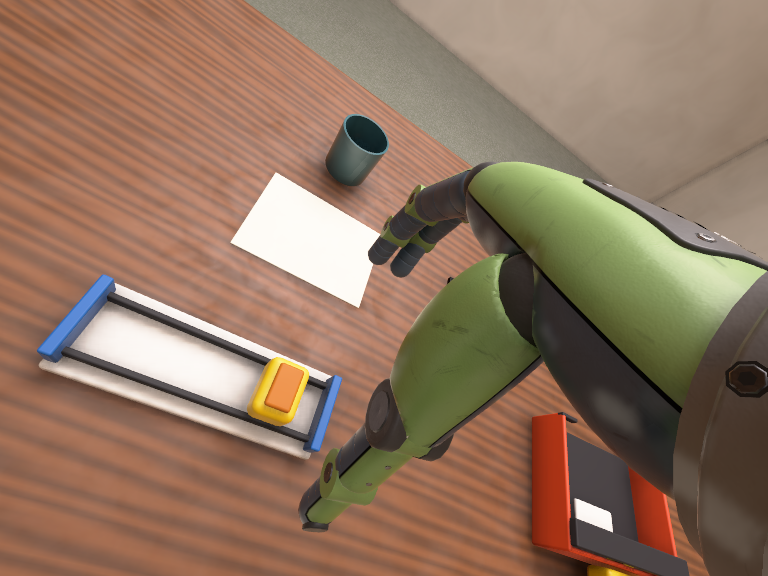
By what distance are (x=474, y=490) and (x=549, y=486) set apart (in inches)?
4.13

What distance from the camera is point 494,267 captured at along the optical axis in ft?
0.27

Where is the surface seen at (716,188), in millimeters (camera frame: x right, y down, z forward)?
(2710, -811, 2925)

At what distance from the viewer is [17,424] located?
0.27 m

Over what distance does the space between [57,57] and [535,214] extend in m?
0.56

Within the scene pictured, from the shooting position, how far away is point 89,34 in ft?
1.40

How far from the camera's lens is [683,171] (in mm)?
3105

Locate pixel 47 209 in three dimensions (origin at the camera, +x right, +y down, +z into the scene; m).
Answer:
(-0.312, -0.073, 0.333)

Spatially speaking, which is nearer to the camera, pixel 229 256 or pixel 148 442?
pixel 148 442

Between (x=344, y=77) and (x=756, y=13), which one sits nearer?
(x=344, y=77)

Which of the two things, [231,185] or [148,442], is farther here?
[231,185]

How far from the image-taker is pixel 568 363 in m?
0.06

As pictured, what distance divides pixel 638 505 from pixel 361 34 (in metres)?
2.60

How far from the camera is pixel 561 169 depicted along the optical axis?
2935 mm

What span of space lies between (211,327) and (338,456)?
0.901 ft

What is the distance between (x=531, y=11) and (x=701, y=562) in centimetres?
305.9

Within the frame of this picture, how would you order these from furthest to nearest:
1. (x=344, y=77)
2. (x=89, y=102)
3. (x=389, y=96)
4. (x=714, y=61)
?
(x=714, y=61)
(x=389, y=96)
(x=344, y=77)
(x=89, y=102)

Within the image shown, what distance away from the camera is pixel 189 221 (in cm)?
39.6

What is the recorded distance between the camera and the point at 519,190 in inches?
3.63

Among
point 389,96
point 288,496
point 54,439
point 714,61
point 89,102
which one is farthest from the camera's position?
point 714,61

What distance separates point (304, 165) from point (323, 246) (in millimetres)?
133

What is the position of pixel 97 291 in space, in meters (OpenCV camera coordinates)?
(-0.237, 0.003, 0.297)

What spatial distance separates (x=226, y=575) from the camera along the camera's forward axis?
0.29 metres
